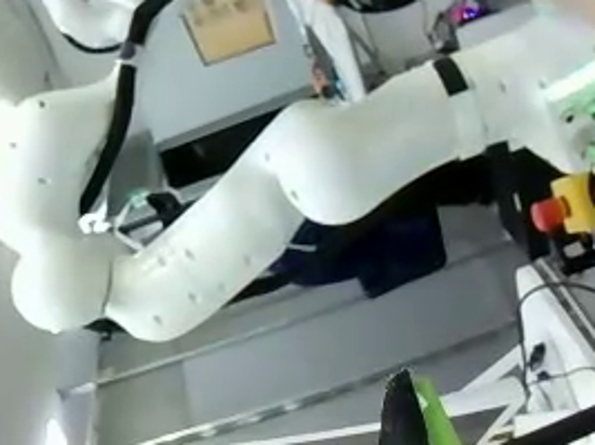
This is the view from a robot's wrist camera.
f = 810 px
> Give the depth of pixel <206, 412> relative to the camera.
About 4.11 meters.
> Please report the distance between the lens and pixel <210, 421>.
4.05 meters, roughly.
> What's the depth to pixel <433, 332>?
Around 4.13 meters.
